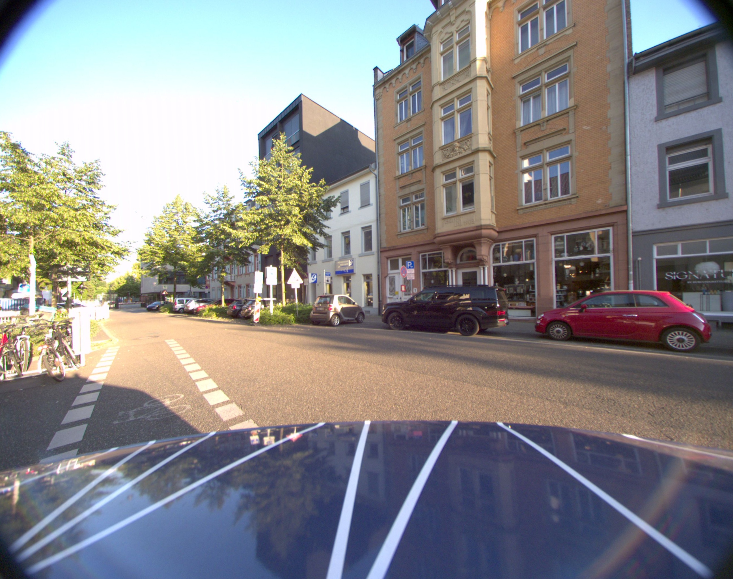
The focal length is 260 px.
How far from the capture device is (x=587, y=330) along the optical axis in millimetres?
7182

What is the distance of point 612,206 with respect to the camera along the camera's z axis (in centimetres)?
977

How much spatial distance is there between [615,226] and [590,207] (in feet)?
3.61

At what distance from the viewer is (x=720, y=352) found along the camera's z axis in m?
6.63

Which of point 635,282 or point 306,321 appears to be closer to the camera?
point 635,282

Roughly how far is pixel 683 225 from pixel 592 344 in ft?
17.9

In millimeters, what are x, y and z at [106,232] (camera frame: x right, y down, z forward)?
(-16708, -3808, 16446)

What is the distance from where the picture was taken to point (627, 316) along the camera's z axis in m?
6.67

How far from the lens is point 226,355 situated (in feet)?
23.0

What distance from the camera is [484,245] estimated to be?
12.1 m

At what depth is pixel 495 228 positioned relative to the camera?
12.4 m

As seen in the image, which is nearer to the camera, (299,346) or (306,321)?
(299,346)

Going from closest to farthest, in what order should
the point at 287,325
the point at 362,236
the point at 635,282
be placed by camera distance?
1. the point at 635,282
2. the point at 287,325
3. the point at 362,236

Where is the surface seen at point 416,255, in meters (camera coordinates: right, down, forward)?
(2.92, -2.24, 15.55)

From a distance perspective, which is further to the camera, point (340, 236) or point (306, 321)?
point (340, 236)

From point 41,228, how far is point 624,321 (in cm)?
1699

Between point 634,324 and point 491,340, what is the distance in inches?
136

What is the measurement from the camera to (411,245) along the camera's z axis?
15611 millimetres

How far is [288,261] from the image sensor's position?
1706 centimetres

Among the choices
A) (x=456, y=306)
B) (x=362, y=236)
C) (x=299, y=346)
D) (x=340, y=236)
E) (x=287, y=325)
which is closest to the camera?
(x=299, y=346)

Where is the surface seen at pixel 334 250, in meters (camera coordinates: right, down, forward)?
(-2.67, -3.32, 20.68)

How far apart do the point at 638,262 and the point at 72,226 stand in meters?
19.4

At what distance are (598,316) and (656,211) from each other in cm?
557
